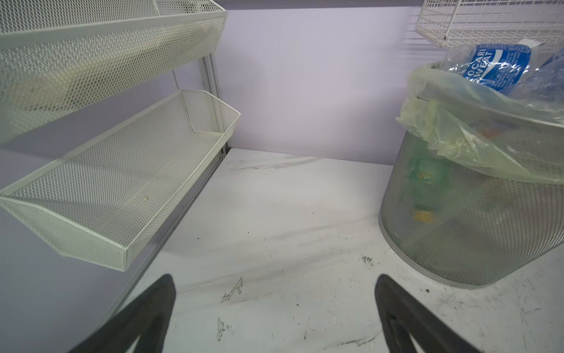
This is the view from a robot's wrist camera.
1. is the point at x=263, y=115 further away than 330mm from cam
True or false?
True.
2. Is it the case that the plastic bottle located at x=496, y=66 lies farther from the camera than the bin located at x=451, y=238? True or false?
False.
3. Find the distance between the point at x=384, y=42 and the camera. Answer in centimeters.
Roughly 45.1cm from the viewpoint.
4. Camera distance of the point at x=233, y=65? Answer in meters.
Roughly 0.558m.
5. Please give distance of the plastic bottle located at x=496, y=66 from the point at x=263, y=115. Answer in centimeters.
Around 50.0cm, point to point.
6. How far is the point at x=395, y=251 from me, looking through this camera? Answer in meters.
I'd say 0.388m.
